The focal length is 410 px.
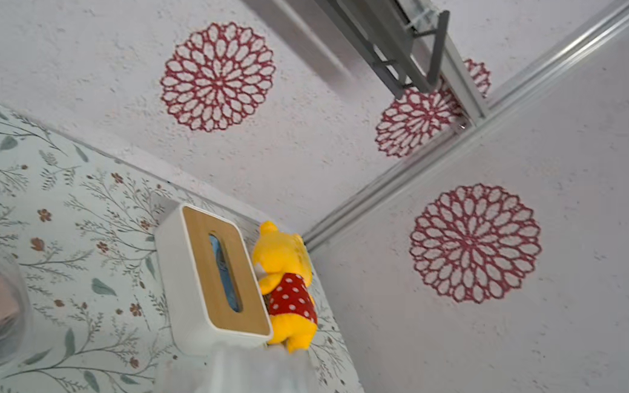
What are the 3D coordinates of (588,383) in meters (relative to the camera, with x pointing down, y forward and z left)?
(0.263, 0.690, -0.390)

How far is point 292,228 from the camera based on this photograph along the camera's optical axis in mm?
929

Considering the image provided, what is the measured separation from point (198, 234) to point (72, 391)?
235 mm

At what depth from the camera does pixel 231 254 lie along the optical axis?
549 mm

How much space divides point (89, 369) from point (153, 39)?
1.221 ft

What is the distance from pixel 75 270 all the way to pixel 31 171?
123mm

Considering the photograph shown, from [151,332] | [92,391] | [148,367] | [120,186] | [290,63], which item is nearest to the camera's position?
[92,391]

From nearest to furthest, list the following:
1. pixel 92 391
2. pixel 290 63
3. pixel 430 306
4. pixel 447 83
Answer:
pixel 92 391
pixel 290 63
pixel 447 83
pixel 430 306

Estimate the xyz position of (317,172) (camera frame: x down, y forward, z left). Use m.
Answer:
(-0.042, 0.819, 0.004)

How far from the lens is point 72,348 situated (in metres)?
0.330

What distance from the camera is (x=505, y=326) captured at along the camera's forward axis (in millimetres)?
762

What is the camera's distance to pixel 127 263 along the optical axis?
1.455 ft

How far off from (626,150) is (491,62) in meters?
0.231

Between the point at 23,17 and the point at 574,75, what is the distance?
2.781 feet

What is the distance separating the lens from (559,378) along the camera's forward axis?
707 mm

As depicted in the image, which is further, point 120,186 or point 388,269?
point 388,269

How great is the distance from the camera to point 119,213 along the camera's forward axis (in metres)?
0.481

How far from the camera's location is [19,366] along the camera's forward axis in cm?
28.4

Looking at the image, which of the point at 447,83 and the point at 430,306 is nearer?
the point at 447,83

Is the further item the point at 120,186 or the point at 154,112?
the point at 154,112

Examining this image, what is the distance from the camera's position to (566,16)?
76.5 cm

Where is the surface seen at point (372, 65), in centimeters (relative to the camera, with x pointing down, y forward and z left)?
(-14.6, 53.0, -6.2)

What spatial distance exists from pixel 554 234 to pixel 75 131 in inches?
30.16
